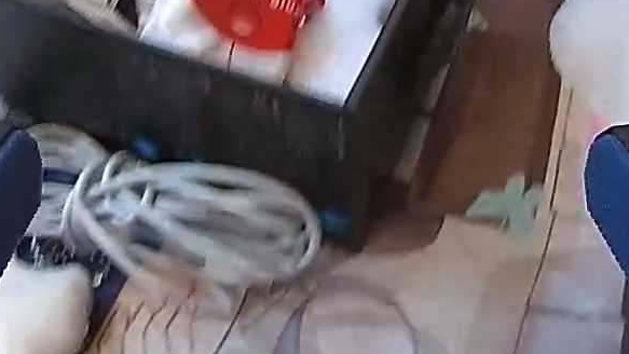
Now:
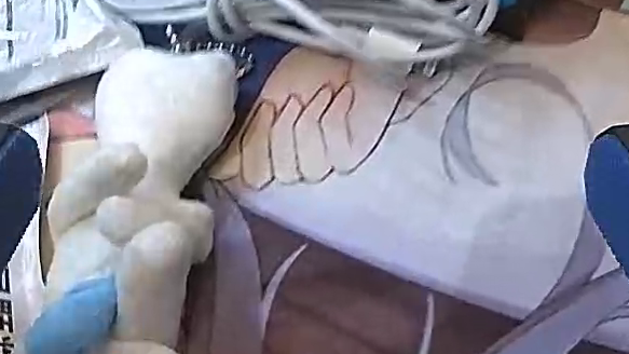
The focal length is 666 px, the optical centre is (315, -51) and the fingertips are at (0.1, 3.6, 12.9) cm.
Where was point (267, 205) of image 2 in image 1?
out of view
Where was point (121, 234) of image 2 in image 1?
out of view
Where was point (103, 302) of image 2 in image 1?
out of view
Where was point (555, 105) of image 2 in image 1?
[385, 320]
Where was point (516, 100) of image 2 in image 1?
[347, 316]
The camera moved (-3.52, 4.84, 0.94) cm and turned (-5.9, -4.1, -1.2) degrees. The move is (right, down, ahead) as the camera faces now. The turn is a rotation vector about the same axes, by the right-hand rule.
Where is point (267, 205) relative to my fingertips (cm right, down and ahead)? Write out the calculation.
Same point in image 1: out of view, so can't triangulate
Estimated depth: about 15.9 cm
Right of the camera: about -1.2 cm
Down from the camera: about 6.5 cm
Offset = (right, down, depth) - fingertips = (-1.2, 6.5, 15.9) - (0.1, 3.6, 12.9) = (-1.3, 2.9, 3.0) cm
Is that point where the fingertips would close? no
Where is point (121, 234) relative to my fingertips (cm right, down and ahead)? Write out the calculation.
Same point in image 1: out of view, so can't triangulate
Estimated depth: about 11.9 cm
Right of the camera: about -3.8 cm
Down from the camera: about 5.6 cm
Offset = (right, down, depth) - fingertips = (-3.8, 5.6, 11.9) - (0.1, 3.6, 12.9) = (-3.9, 2.0, -1.0) cm
Is that point where the fingertips would close? maybe
